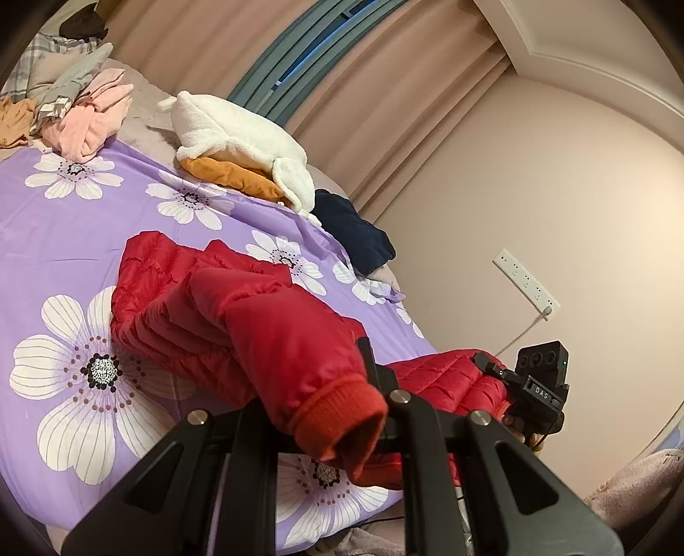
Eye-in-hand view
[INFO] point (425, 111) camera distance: 56.0 inches
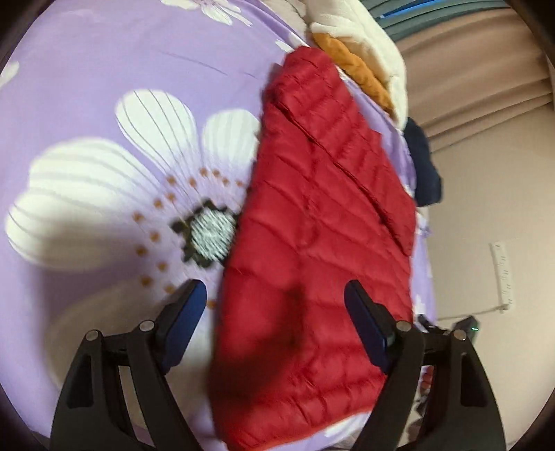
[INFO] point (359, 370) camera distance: 5.8 inches
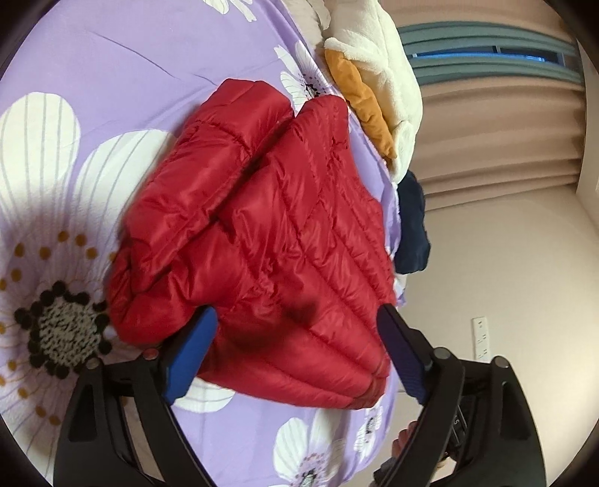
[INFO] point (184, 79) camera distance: 5.3 inches
